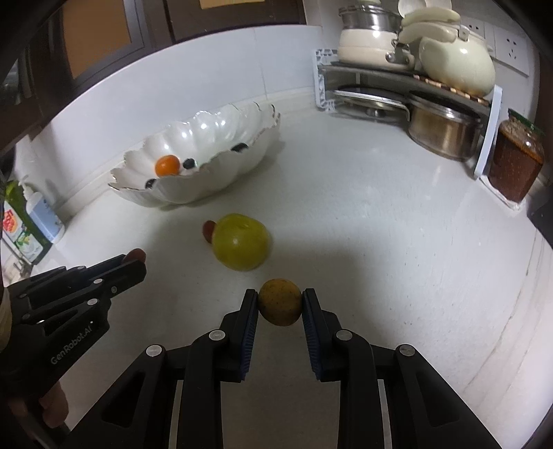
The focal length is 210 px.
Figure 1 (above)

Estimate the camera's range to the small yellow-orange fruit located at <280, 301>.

Around 10.9 cm.

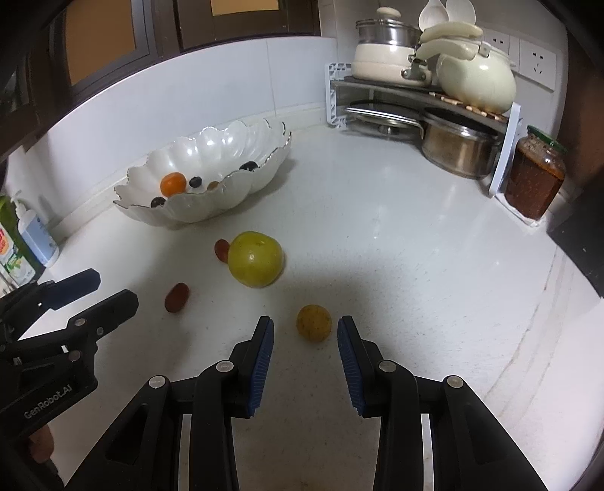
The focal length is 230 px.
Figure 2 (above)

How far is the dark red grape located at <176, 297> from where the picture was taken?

Around 19.1 cm.

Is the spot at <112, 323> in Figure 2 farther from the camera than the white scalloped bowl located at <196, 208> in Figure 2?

No.

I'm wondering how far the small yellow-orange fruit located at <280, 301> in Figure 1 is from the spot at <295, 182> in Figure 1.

Around 18.9 cm.

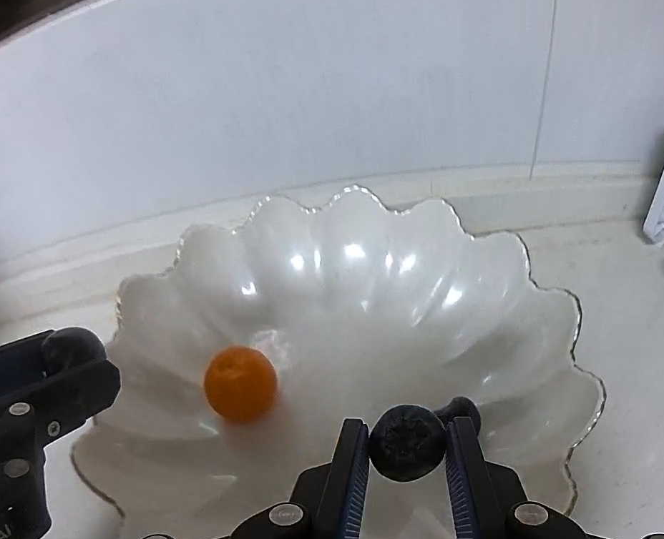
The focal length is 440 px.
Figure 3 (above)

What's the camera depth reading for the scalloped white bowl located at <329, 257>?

Around 32.4 cm.

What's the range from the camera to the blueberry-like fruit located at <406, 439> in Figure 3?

Around 10.9 cm.

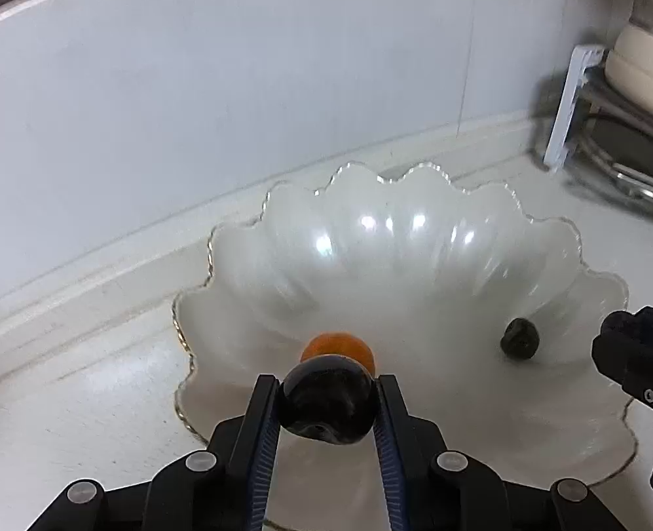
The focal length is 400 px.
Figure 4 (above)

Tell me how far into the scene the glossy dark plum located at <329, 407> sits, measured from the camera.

Around 10.5 cm.

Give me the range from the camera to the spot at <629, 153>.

Around 43.4 cm.

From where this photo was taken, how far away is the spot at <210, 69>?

Around 23.6 cm.

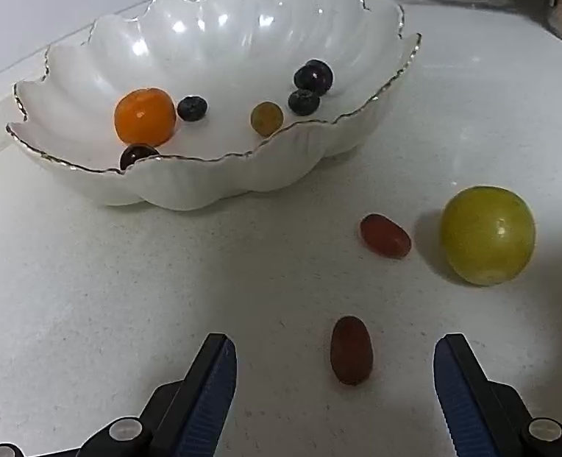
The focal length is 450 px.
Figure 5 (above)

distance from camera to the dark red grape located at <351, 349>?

Around 18.3 cm.

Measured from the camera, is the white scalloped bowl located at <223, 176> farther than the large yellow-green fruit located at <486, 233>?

Yes.

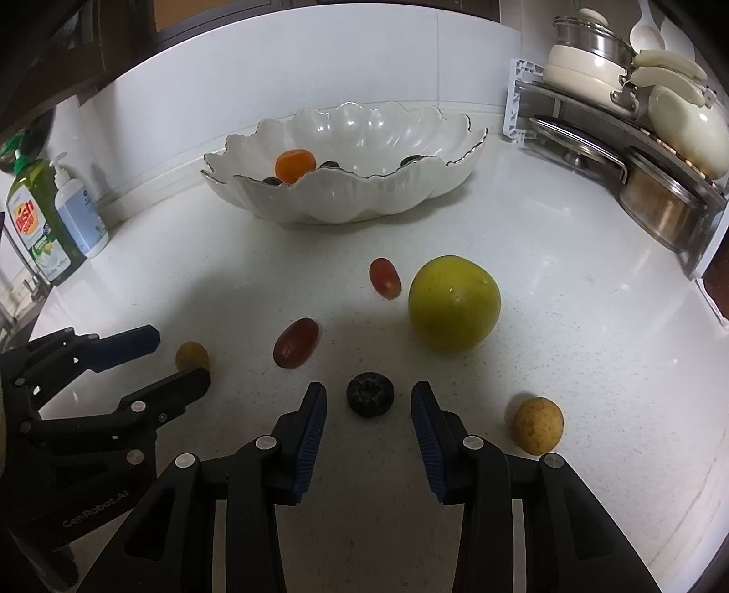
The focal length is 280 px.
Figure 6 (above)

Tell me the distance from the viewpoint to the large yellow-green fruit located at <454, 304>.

Around 12.2 cm.

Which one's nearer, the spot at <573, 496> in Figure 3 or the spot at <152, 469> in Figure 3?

The spot at <573, 496> in Figure 3.

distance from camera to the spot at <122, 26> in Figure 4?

Around 18.6 cm.

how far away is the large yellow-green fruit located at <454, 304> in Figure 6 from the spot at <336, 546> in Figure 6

Around 12.2 cm.

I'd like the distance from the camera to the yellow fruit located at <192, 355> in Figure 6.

Around 13.9 cm.

